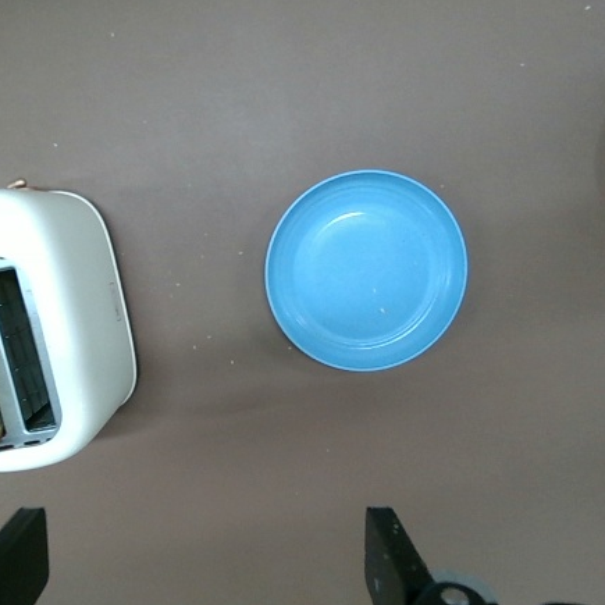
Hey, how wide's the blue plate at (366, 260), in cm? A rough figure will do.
Approx. 20cm
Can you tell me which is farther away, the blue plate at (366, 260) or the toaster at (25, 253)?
The blue plate
